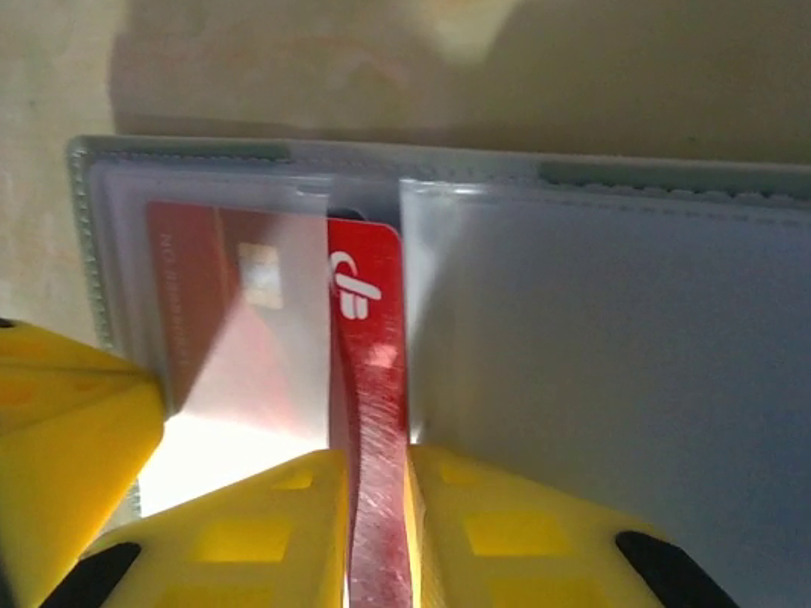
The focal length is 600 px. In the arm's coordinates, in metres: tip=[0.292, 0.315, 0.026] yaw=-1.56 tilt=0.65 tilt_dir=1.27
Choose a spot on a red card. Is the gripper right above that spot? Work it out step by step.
Red card: pixel (365, 319)
Spot straight below the gripper: (391, 462)
Error right in the picture ≈ -0.004 m
Error up in the picture ≈ 0.024 m
Picture right, in the arm's axes = (cos(yaw), sin(yaw)) = (cos(-1.56), sin(-1.56)) = (0.011, -1.000)
Picture up, in the arm's axes = (-sin(yaw), cos(yaw)) = (1.000, 0.011)
Move = error right × picture right + error up × picture up = -0.004 × (0.011, -1.000) + 0.024 × (1.000, 0.011) = (0.024, 0.004) m
New position = tip + move = (0.292, 0.315) + (0.024, 0.004) = (0.316, 0.319) m
Length of the move = √(0.024² + 0.004²) = 0.024 m
Lined up (within 0.02 m)? 0.024 ≥ 0.02, so no
